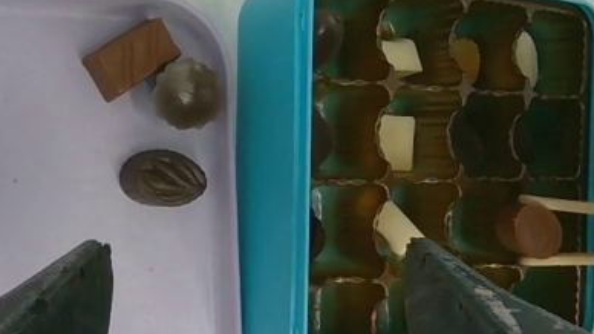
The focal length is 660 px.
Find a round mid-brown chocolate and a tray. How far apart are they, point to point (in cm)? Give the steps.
Round mid-brown chocolate: at (527, 225), depth: about 31.5 cm
Tray: at (319, 291), depth: about 28.6 cm
Gap in the image plane: about 10.5 cm
Depth gap = 31.5 - 28.6 = 2.9 cm
Straight-line distance = sqrt(gap in the image plane^2 + depth gap^2) = sqrt(10.5^2 + 2.9^2) = 10.9 cm
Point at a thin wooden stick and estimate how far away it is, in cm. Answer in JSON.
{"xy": [562, 204], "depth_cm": 31.6}
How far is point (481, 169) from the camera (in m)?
0.324
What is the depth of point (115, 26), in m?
0.274
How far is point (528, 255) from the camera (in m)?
0.311
